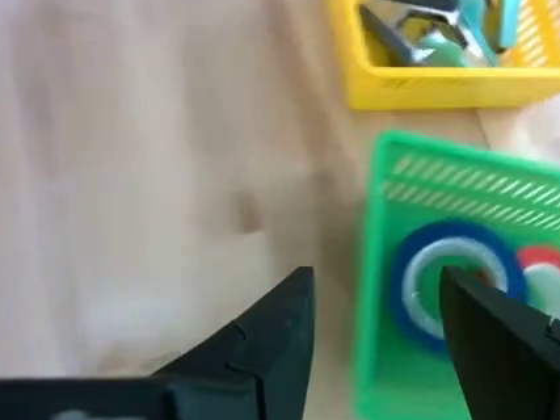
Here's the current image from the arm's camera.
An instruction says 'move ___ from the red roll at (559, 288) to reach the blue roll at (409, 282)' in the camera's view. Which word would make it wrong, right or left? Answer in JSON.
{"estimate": "right"}

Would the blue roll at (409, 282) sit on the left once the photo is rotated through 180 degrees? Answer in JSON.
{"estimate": "yes"}

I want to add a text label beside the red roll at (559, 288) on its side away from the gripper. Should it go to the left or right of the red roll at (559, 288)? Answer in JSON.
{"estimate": "right"}

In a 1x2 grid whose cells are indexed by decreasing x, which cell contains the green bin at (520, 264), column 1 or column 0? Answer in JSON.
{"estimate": "column 0"}

